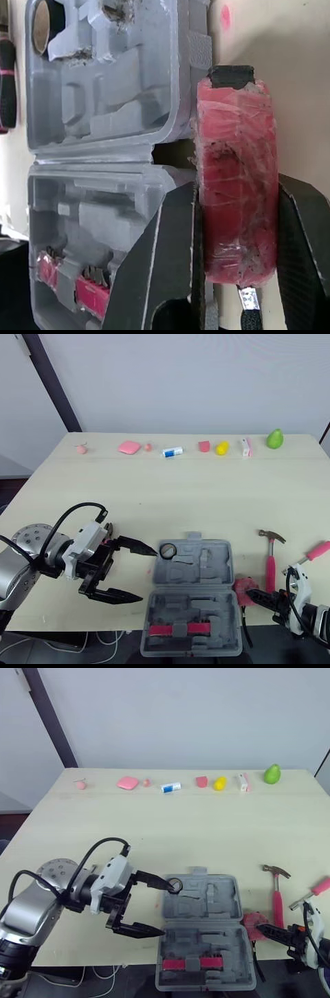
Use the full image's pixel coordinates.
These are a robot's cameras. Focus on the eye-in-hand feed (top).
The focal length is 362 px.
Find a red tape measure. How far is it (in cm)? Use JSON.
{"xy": [237, 159], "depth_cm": 7.8}
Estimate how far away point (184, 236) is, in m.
0.065
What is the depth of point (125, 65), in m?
0.178
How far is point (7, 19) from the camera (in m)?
0.400
